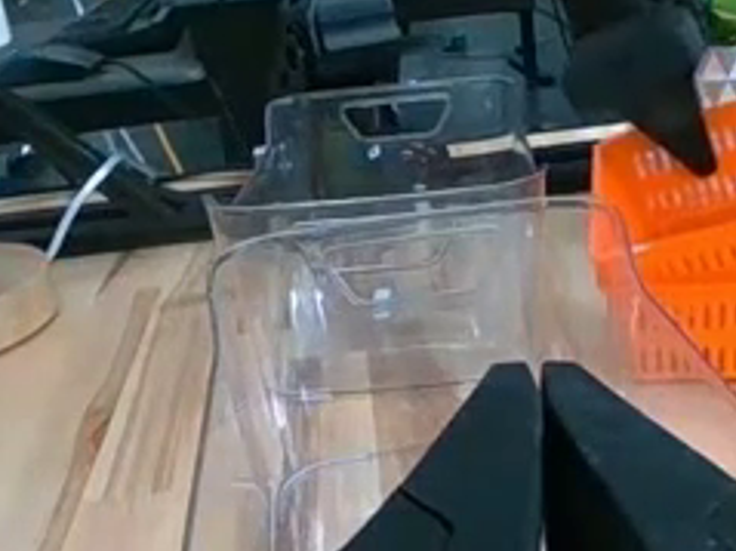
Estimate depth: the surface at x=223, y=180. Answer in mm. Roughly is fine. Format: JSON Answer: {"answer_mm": 895}
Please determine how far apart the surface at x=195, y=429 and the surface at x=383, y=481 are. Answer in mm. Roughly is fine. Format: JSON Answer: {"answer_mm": 115}
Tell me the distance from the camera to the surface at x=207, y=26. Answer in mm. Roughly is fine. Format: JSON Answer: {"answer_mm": 1142}
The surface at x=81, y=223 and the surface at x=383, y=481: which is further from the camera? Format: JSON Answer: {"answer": "surface at x=81, y=223"}
